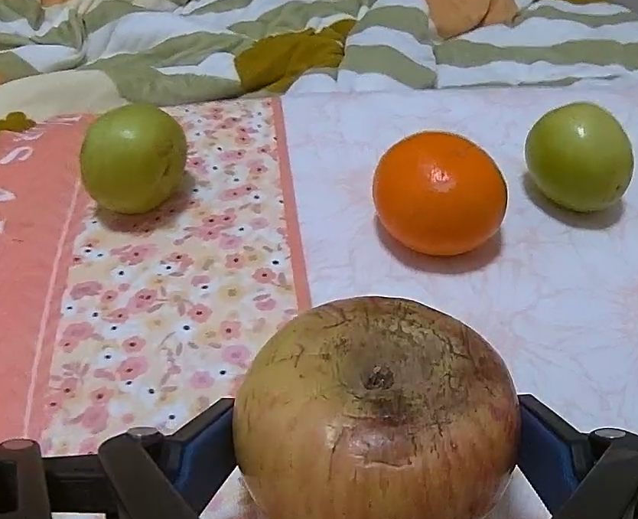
[INFO] the spot at pixel 274,355 depth estimate: 13.3 cm
[INFO] the spot at pixel 378,141-the spot at pixel 534,349 closer to camera: the spot at pixel 534,349
[INFO] dist the spot at pixel 274,355 to the spot at pixel 534,349: 12.6 cm
[INFO] nearest pick (the spot at pixel 366,323, the spot at pixel 473,182): the spot at pixel 366,323
[INFO] camera depth of the spot at pixel 449,307: 23.1 cm
[INFO] the spot at pixel 582,309 depth (from camera): 22.7 cm
